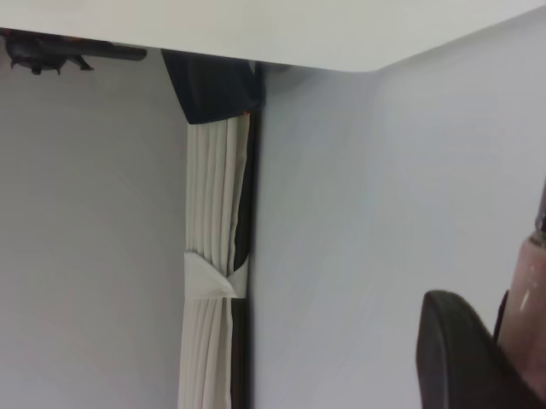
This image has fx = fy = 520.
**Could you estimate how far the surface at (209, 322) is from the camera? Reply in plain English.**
Seen from the camera, the surface at (209, 322) lies at a depth of 114.7 centimetres.

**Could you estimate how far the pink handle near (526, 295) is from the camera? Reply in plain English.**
Seen from the camera, the pink handle near (526, 295) lies at a depth of 11.3 centimetres.

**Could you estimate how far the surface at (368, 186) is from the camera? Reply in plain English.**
Seen from the camera, the surface at (368, 186) lies at a depth of 65.9 centimetres.

